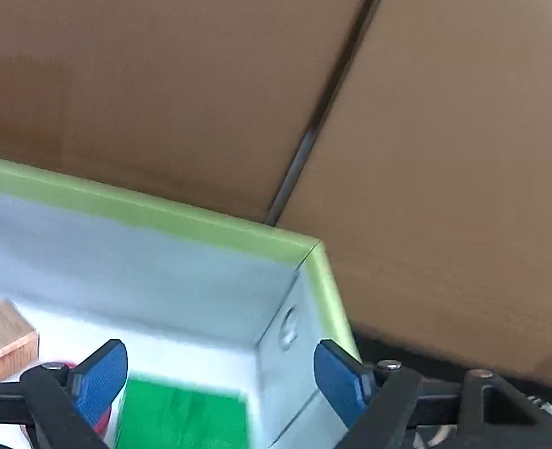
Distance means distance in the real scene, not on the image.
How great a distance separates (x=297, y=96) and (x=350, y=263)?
0.11 meters

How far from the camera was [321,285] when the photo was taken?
206mm

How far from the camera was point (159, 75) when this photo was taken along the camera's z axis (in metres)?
0.20

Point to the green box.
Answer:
(184,422)

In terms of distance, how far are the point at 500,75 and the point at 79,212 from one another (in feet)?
0.81

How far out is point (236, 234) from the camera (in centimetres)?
21.6

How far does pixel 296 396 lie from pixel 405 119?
0.16 metres

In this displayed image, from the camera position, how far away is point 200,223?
0.688 ft

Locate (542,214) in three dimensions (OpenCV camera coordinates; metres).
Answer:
(0.197, -0.009, 0.263)

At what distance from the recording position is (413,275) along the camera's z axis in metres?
0.28

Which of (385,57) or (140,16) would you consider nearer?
(140,16)

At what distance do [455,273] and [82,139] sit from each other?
0.26 metres

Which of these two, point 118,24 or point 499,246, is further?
point 499,246

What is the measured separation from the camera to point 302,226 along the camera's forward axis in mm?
251

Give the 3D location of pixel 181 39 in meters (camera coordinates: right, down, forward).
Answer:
(-0.045, -0.092, 0.191)

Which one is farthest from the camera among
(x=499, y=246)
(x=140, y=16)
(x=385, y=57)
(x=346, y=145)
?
(x=499, y=246)

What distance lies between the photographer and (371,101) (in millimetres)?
216

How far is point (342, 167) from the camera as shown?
234 mm
